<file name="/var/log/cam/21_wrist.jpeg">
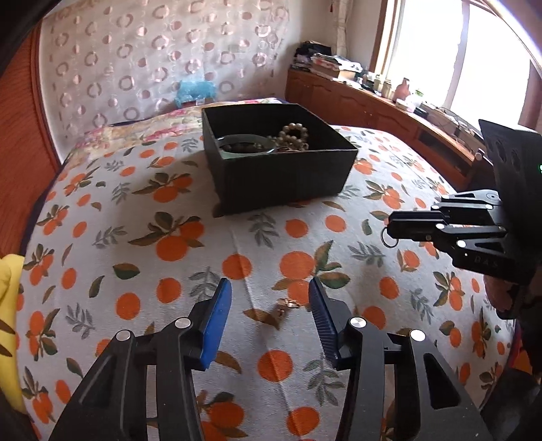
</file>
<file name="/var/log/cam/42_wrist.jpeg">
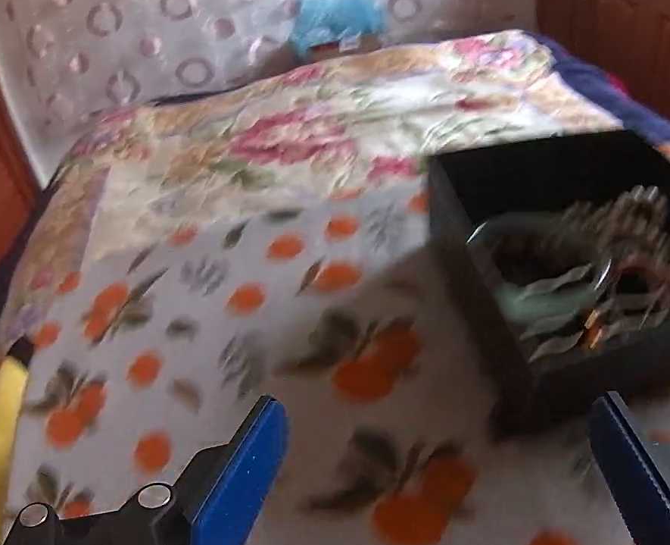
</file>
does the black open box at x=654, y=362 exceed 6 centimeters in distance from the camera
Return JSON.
{"answer": true}
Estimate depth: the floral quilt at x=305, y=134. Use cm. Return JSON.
{"answer_cm": 100.5}
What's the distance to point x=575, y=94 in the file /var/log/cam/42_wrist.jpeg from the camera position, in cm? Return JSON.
{"answer_cm": 99.7}
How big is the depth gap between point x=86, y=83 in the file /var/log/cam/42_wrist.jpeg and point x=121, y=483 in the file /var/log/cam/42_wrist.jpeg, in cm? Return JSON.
{"answer_cm": 153.1}
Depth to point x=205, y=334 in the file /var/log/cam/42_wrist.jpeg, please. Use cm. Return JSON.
{"answer_cm": 23.8}
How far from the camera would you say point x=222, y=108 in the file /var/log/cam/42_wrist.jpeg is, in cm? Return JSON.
{"answer_cm": 120.3}
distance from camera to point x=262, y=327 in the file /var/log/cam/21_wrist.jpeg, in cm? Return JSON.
{"answer_cm": 12.4}
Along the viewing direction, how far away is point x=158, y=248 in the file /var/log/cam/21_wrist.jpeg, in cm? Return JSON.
{"answer_cm": 15.0}
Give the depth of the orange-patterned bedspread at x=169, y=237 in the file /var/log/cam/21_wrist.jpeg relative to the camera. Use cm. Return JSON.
{"answer_cm": 15.8}
